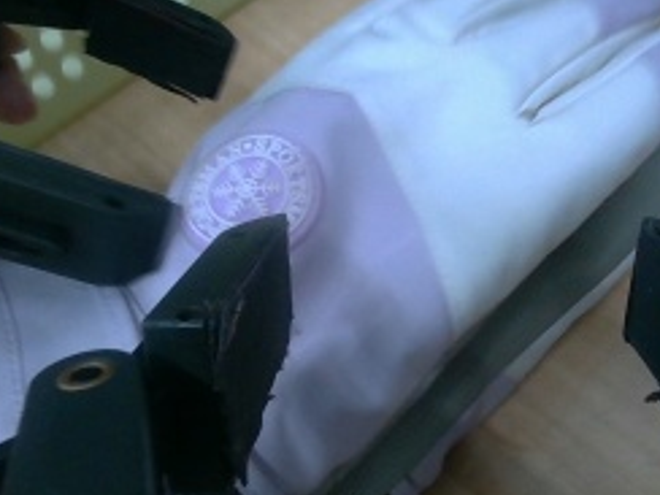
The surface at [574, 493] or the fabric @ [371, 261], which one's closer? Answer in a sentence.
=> When the fabric @ [371, 261] and the surface at [574, 493] are compared by distance to the camera, the closer is the fabric @ [371, 261].
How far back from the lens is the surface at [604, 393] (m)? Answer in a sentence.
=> The z-distance from the camera to the surface at [604, 393] is 0.155 meters.
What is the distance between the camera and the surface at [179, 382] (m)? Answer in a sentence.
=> From the lens, the surface at [179, 382] is about 0.070 meters away.
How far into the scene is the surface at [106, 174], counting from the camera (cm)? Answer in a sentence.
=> The surface at [106, 174] has a depth from the camera of 26.4 centimeters.
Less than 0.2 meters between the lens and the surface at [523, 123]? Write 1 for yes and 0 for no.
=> 1
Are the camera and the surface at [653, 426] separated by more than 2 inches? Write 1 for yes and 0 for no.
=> 1
